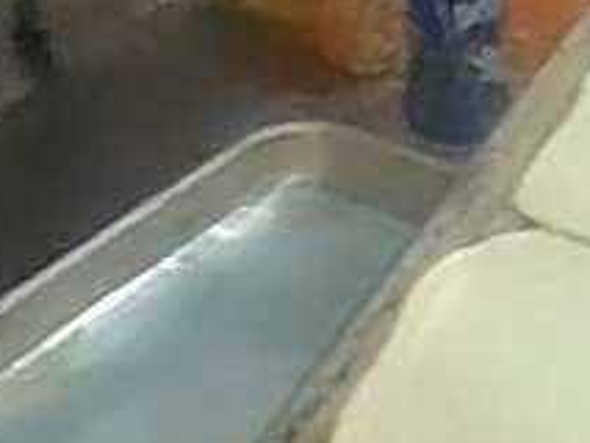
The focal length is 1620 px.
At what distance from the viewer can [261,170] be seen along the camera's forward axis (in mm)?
816

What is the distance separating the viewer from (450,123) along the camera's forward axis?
1.003m

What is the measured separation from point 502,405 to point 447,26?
0.386 metres

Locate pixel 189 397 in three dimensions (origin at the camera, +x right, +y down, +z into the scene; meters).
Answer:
(-0.047, 0.079, 0.742)

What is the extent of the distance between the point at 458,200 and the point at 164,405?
6.42 inches

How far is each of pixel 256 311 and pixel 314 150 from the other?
94 mm

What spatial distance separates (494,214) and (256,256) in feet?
0.398

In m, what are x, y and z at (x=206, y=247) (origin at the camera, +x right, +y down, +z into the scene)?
(-0.041, 0.012, 0.770)

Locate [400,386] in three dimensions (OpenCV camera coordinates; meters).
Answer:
(0.041, 0.064, 0.627)

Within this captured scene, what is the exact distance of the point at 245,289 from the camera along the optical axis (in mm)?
767

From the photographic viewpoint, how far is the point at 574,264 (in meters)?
0.690

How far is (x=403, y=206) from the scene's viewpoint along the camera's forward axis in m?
0.800

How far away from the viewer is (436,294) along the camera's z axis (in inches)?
26.75

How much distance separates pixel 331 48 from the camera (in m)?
1.077

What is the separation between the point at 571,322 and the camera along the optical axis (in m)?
0.653

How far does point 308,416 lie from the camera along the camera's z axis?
60.3 cm
